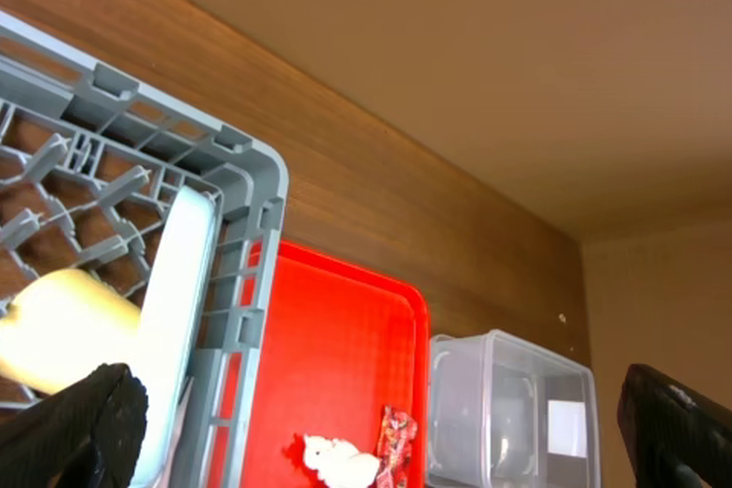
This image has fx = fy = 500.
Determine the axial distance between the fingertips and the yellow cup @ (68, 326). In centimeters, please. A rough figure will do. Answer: 17 cm
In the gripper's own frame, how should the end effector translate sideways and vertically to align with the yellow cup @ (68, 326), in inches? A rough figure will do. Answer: Left: 7 in, down: 5 in
